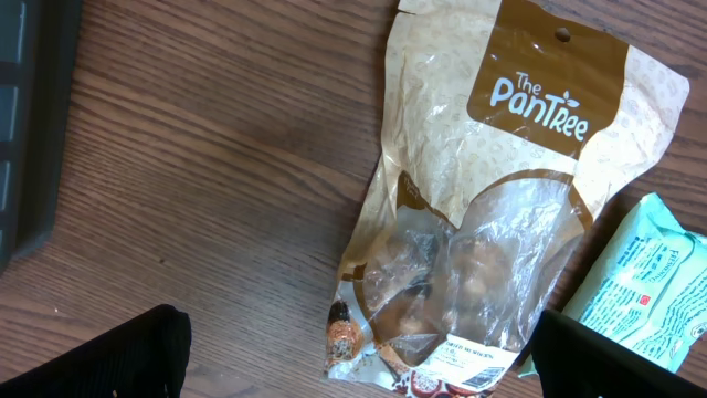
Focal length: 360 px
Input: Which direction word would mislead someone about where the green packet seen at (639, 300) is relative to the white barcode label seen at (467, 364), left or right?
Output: left
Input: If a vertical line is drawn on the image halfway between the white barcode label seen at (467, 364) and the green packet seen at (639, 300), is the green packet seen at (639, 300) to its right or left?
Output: right
